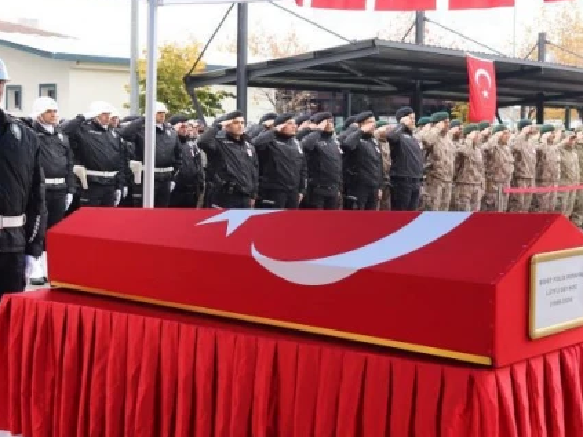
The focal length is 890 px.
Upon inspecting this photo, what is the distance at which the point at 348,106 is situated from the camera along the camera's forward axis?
2222 centimetres

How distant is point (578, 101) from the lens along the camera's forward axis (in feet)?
86.7

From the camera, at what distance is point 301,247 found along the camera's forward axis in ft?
10.00

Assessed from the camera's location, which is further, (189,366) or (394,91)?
(394,91)

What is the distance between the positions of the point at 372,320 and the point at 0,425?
6.52 feet

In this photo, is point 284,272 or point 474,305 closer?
point 474,305

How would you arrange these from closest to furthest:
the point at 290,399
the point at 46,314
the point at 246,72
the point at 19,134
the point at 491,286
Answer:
the point at 491,286 < the point at 290,399 < the point at 46,314 < the point at 19,134 < the point at 246,72

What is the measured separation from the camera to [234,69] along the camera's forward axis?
52.4ft

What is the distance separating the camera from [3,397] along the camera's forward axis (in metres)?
3.93

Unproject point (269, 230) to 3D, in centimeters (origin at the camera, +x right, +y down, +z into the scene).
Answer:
(-8, 4, 322)

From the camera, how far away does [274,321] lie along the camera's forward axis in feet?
10.1

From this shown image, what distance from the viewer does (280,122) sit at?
1262 cm

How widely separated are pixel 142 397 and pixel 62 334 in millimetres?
538

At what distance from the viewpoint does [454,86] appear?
21.1 meters

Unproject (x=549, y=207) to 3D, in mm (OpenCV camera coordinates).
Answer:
(4913, -212, 16686)

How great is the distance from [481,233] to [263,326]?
0.90 m

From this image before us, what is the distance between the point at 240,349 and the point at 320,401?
0.40m

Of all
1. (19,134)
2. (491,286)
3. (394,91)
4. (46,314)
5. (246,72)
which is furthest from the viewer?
(394,91)

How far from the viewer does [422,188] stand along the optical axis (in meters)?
15.4

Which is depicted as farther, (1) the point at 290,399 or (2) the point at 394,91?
(2) the point at 394,91

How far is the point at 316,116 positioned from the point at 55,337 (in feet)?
34.4

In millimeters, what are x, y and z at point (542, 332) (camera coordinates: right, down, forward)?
(752, 343, 2623)

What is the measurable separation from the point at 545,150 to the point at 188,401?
14.6m
